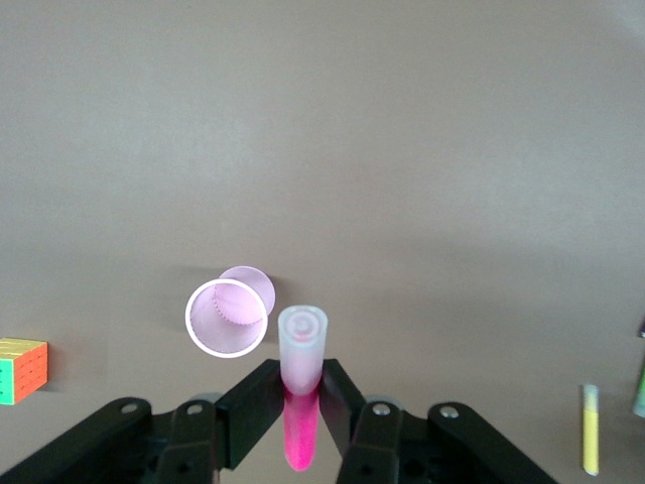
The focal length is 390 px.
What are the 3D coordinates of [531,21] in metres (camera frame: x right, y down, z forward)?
(0.252, -0.275, 0.473)

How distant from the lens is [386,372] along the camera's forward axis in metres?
0.538

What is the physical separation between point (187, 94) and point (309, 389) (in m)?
0.453

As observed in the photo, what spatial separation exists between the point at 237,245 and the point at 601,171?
481 mm

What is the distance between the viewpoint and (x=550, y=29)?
18.66 inches

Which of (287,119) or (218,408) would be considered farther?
(287,119)

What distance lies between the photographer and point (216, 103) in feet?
1.605

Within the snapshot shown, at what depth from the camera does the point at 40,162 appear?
50.0cm

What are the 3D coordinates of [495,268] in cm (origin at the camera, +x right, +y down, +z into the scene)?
(22.6, 3.0, 51.8)

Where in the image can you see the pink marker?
(301,387)

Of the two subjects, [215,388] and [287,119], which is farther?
[215,388]

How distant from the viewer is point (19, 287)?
20.56 inches

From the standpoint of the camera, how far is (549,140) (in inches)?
19.43

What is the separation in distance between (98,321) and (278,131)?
35.4cm

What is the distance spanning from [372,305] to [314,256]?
0.101m

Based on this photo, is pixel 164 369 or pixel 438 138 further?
pixel 164 369

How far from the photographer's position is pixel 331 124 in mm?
492

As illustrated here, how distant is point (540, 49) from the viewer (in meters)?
0.477
